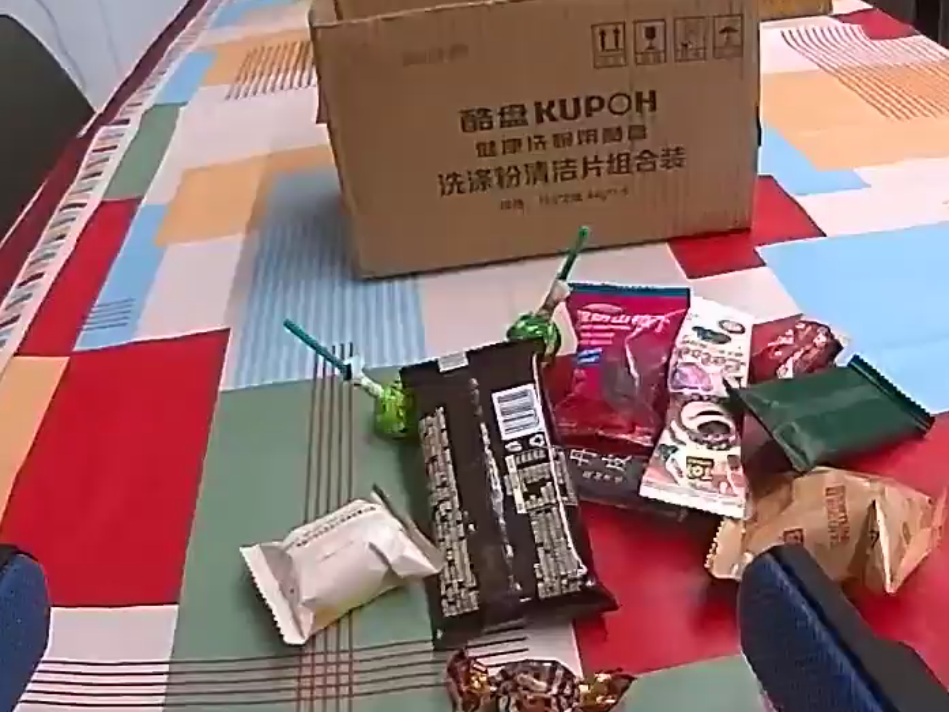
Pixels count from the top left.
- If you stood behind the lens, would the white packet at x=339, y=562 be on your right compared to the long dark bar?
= no
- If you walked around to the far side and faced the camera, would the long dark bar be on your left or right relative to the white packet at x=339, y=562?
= left
